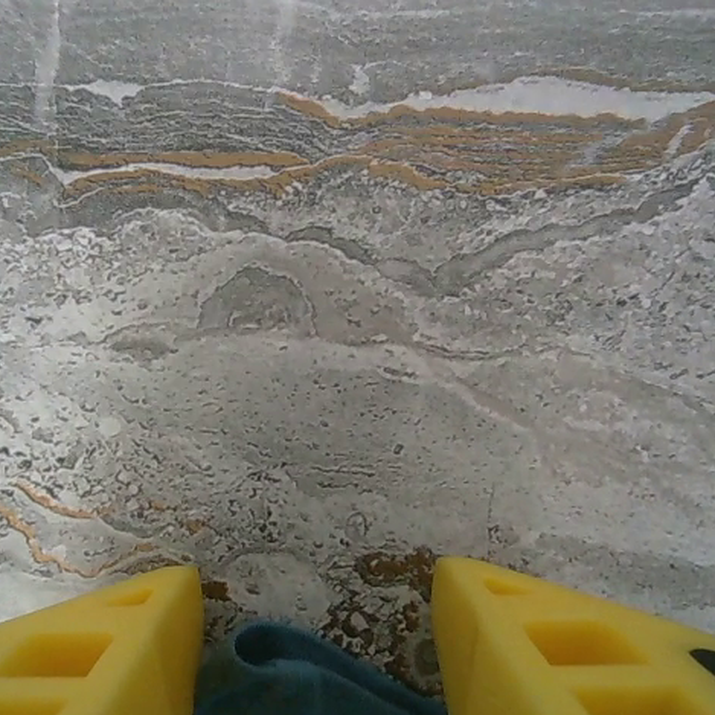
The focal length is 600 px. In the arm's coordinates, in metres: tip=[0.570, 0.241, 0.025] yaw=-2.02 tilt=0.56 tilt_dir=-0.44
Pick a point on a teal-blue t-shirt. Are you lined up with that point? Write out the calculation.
Teal-blue t-shirt: pixel (310, 683)
Spot straight below the gripper: (318, 589)
Gap right in the image ≈ -0.002 m
Gap up in the image ≈ -0.013 m
Image right, in the arm's axes = (cos(yaw), sin(yaw)) = (cos(-2.02), sin(-2.02)) = (-0.434, -0.901)
Image up, in the arm's axes = (-sin(yaw), cos(yaw)) = (0.901, -0.434)
Move = gap right × image right + gap up × image up = -0.002 × (-0.434, -0.901) + (-0.013) × (0.901, -0.434) = (-0.011, 0.007) m
New position = tip + move = (0.570, 0.241) + (-0.011, 0.007) = (0.559, 0.248) m
Distance to move = √((-0.011)² + 0.007²) = 0.013 m
Lined up (within 0.02 m)? 0.013 < 0.02, so yes
